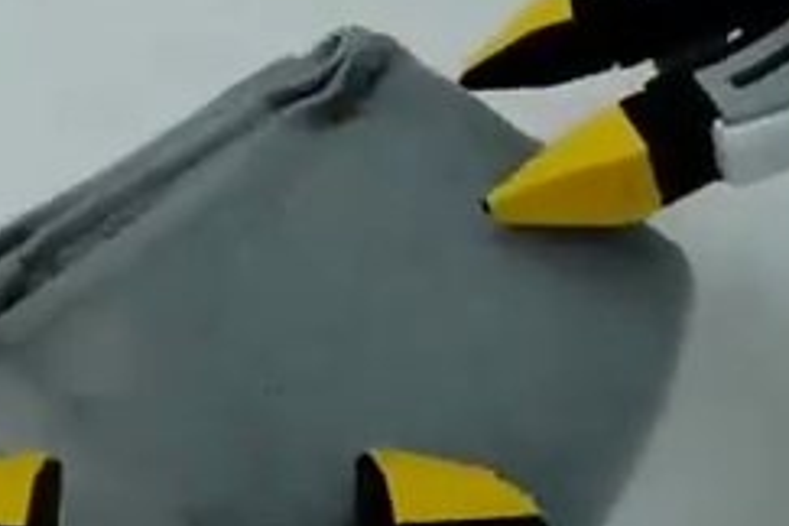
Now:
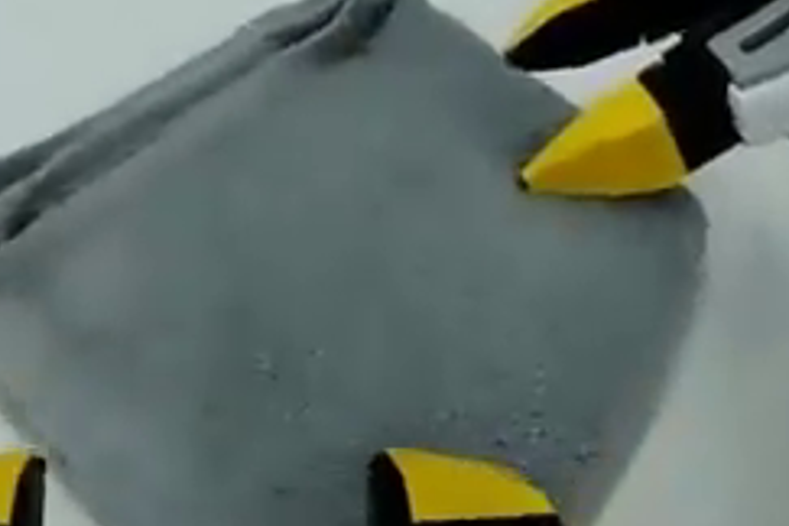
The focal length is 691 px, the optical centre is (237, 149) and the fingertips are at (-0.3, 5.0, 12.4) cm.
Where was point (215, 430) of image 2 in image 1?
[207, 492]
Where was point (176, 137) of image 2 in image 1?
[171, 203]
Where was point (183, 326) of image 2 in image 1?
[177, 391]
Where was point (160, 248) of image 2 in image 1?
[155, 315]
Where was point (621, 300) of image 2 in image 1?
[606, 346]
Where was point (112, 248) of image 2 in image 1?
[107, 317]
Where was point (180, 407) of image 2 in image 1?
[173, 472]
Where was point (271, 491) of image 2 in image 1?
out of view
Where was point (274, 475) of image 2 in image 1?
out of view
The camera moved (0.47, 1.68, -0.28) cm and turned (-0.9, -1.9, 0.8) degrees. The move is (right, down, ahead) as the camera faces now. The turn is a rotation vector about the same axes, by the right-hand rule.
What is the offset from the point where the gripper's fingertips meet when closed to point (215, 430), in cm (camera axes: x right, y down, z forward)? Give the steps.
In image 1: (207, 492)
Lens distortion: too large to triangulate
Depth ~ 14.0 cm
Right of the camera ~ -0.5 cm
Down from the camera ~ 6.0 cm
Offset = (right, down, depth) - fingertips = (-0.5, 6.0, 14.0) - (-0.3, 5.0, 12.4) = (-0.2, 1.0, 1.6) cm
Between the fingers? no
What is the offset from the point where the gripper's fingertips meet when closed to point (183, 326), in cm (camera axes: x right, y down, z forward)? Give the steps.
In image 1: (177, 391)
Lens distortion: too large to triangulate
Depth ~ 15.7 cm
Right of the camera = (x - centre x) * depth / focal length = (183 - 237) * 15.7 / 691 = -1.2 cm
Down from the camera = (y - centre y) * depth / focal length = (326 - 149) * 15.7 / 691 = 4.0 cm
Offset = (right, down, depth) - fingertips = (-1.2, 4.0, 15.7) - (-0.3, 5.0, 12.4) = (-0.9, -1.0, 3.3) cm
Between the fingers? no
